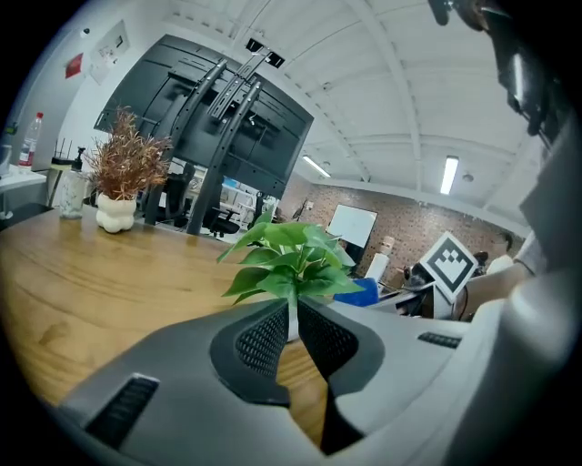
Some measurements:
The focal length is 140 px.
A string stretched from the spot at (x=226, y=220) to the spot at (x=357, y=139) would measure 3.17 m.
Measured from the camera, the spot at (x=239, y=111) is 0.49 m away.
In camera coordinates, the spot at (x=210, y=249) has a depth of 0.39 m.
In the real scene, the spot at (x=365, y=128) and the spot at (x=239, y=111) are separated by 2.80 m, point to point.
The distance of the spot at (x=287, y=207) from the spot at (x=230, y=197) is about 1.99 m.
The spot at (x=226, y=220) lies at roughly 2.03 m from the camera.
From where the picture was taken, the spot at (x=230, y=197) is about 3.29 m away.
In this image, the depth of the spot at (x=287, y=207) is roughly 4.68 m.
